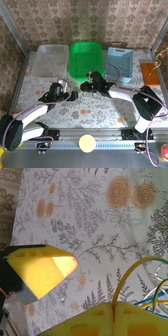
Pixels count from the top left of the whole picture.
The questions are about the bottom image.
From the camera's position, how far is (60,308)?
33.8 centimetres

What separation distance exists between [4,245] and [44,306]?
310mm

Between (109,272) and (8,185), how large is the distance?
45.4cm

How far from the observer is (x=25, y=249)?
0.207 meters

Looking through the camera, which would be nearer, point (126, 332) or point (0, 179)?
point (126, 332)

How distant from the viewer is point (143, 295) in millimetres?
207

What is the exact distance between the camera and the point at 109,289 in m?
0.248

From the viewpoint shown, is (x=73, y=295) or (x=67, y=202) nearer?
(x=73, y=295)

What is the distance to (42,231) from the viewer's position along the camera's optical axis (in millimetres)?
403

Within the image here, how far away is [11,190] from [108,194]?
1.362 feet

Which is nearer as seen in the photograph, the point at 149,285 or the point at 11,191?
the point at 149,285

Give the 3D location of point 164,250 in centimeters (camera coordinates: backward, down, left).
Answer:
(-18.7, -0.1, -7.7)

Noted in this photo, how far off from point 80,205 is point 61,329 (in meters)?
0.249

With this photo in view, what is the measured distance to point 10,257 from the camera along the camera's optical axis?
19.6 cm

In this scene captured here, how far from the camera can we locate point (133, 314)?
0.260 ft

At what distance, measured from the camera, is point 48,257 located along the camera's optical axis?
0.643 feet

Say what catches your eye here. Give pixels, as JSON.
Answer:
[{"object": "yellow cable", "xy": [146, 259]}]

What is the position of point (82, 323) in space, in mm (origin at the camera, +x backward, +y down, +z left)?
(-74, 25, 0)
